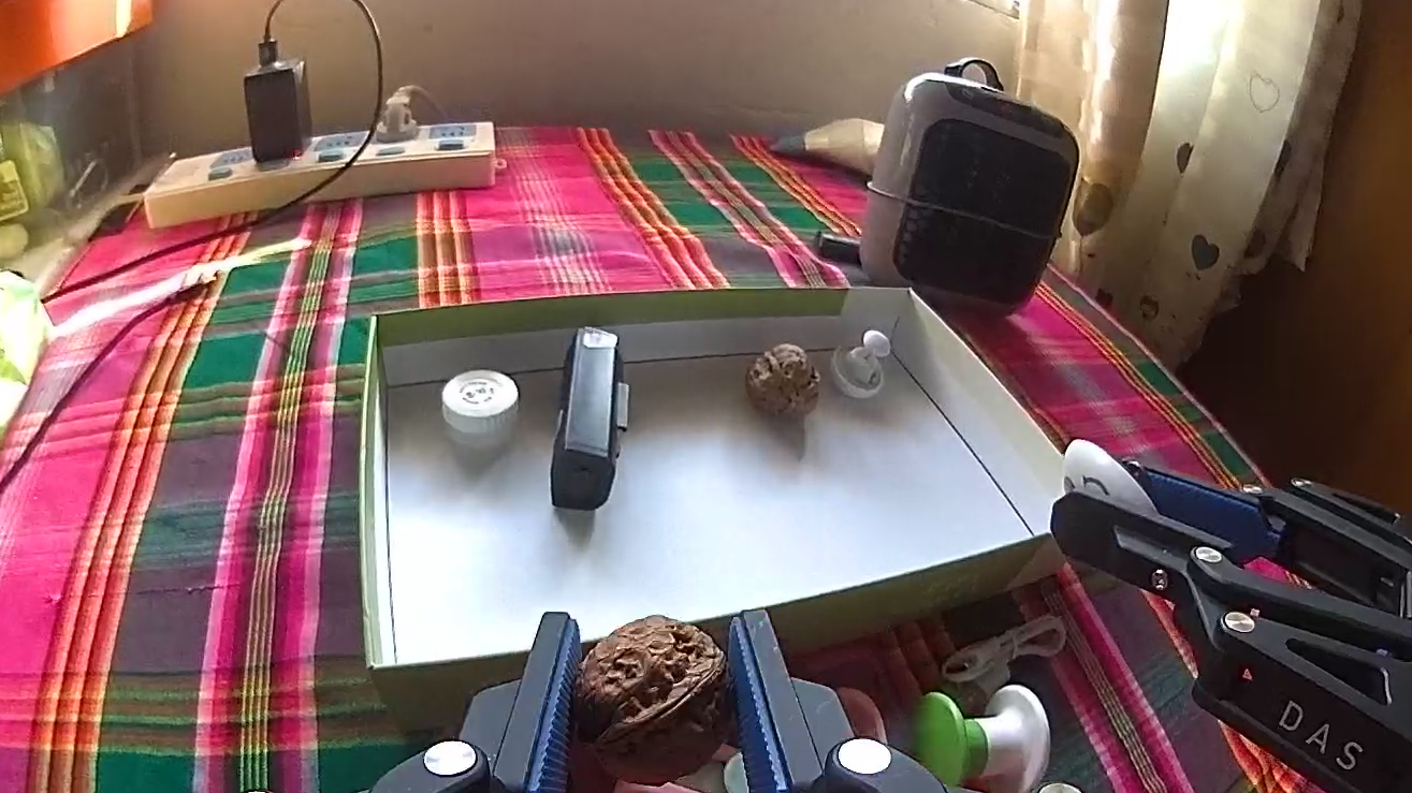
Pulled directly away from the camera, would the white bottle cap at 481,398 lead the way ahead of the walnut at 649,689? yes
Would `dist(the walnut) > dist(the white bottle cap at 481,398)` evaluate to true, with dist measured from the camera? no
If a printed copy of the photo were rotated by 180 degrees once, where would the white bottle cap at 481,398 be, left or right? right
